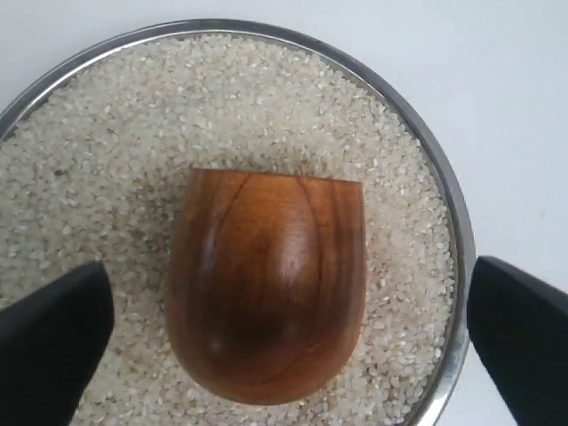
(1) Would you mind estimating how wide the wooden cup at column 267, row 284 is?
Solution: The width across the wooden cup at column 267, row 284 works out to 0.067m.
